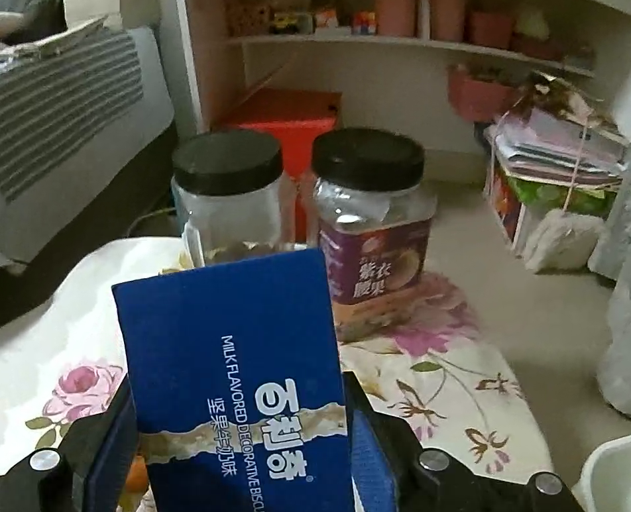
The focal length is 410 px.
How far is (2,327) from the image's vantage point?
1.250ft

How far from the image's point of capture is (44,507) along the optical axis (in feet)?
0.17

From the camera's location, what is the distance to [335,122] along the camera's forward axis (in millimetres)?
846

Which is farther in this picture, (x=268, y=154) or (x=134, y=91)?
(x=134, y=91)

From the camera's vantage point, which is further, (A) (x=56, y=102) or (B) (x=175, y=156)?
(A) (x=56, y=102)

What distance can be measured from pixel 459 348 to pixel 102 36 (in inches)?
34.20

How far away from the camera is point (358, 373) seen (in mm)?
332

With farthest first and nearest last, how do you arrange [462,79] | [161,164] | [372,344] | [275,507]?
[161,164]
[462,79]
[372,344]
[275,507]

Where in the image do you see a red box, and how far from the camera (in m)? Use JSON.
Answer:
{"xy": [285, 120], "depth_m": 0.835}

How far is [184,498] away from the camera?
0.09 m

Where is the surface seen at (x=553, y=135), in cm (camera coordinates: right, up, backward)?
(51.4, 25.7, -73.5)

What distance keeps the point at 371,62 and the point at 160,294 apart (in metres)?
1.11

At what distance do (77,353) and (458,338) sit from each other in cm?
36.9

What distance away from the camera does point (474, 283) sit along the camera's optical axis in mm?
842

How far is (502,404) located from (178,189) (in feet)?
1.07

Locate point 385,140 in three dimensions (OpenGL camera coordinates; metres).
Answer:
(0.060, 0.096, -0.328)

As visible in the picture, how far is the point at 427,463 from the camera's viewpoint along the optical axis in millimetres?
75

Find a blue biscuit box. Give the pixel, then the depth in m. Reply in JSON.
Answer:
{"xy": [242, 412], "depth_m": 0.094}

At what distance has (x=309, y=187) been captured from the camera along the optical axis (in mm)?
333
